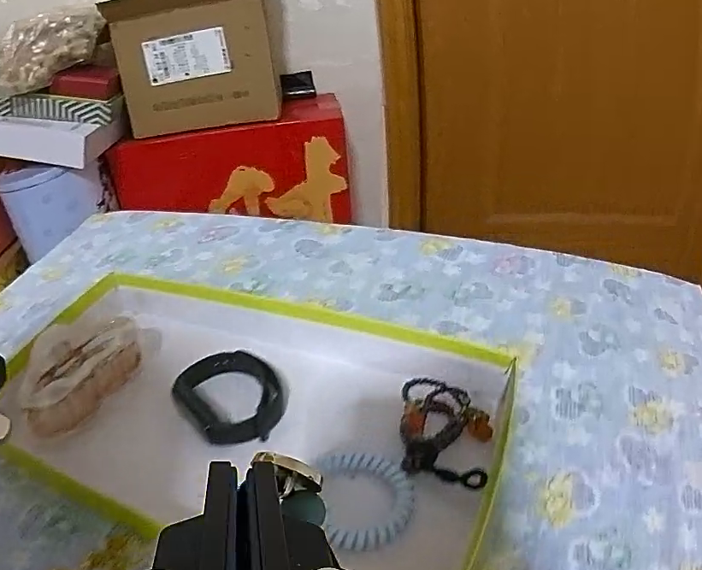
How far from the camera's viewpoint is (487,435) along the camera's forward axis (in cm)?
25.4

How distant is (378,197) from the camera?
1.066 metres

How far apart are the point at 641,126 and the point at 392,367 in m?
0.980

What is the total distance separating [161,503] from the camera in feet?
0.741

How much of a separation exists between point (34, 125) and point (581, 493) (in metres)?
0.816

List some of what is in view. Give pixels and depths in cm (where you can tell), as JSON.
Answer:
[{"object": "gold charm", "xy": [284, 467]}, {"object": "table", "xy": [624, 543], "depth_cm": 20.5}]

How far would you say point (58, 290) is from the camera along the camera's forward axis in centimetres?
39.1

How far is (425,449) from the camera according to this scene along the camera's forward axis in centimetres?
23.9

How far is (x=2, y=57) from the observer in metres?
0.619

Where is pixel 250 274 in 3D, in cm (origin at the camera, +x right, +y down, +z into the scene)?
(-7.6, -0.8, 39.6)

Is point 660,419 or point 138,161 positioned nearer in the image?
point 660,419

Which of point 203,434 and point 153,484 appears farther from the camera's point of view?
point 203,434

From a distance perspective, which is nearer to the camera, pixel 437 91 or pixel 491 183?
pixel 437 91

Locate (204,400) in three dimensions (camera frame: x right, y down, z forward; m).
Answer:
(-0.082, 0.065, 0.285)

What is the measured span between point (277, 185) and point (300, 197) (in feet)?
0.149

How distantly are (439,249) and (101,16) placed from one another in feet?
2.057

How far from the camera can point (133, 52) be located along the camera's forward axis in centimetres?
71.6

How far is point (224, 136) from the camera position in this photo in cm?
79.8
